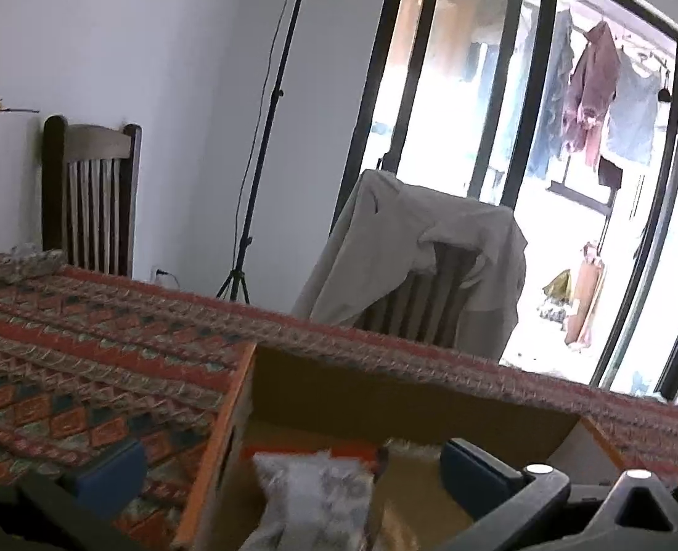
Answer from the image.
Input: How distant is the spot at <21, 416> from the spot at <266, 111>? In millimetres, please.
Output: 1580 millimetres or so.
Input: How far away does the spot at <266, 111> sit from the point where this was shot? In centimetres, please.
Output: It's 168.2 centimetres away.
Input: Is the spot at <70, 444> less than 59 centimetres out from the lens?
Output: yes
